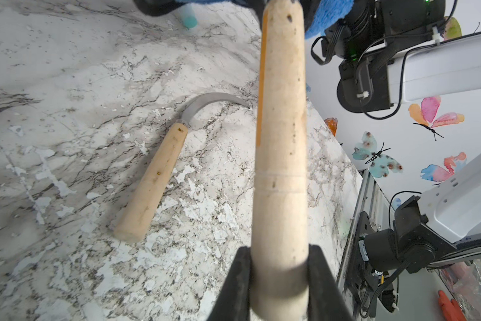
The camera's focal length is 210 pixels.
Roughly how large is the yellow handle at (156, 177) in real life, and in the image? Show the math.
True size ≈ 12.5 cm
Edges: (125, 241), (183, 124)
Size in pixels = √((183 − 125)² + (241 − 124)²) = 131 px
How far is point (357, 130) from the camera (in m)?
0.676
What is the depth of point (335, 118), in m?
0.698
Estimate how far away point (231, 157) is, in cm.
31.4
